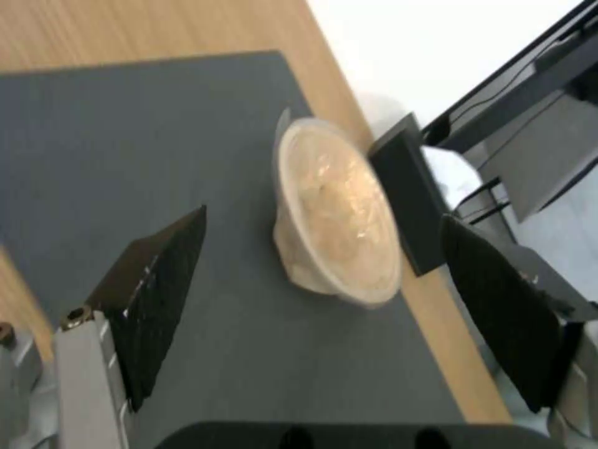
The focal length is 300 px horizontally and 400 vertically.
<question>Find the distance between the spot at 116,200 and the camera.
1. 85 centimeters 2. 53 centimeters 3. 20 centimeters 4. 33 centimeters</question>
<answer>3. 20 centimeters</answer>
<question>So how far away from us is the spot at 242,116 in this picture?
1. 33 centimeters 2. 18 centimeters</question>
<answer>1. 33 centimeters</answer>
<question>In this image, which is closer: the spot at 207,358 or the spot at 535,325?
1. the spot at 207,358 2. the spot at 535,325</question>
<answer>2. the spot at 535,325</answer>
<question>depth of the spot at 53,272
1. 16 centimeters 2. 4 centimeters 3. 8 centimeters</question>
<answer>1. 16 centimeters</answer>
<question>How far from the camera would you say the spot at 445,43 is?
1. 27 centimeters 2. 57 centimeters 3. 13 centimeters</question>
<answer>2. 57 centimeters</answer>
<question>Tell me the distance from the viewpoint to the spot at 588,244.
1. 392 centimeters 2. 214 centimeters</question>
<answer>2. 214 centimeters</answer>
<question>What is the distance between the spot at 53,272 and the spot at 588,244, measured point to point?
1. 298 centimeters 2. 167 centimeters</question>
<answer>1. 298 centimeters</answer>
